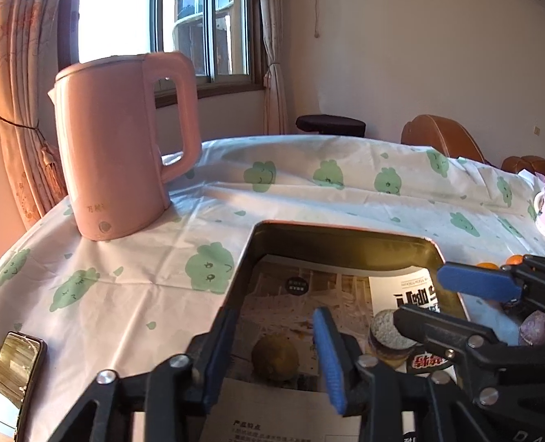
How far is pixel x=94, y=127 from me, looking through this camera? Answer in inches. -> Approximately 8.0 inches.
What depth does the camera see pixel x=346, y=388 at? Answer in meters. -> Approximately 0.062 meters.
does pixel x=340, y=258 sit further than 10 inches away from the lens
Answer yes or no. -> No.
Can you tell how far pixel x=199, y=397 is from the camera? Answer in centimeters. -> Approximately 6.0 centimeters.
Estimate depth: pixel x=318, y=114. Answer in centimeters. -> Approximately 222.3 centimeters.
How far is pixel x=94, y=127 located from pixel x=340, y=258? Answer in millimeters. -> Approximately 280 millimeters.
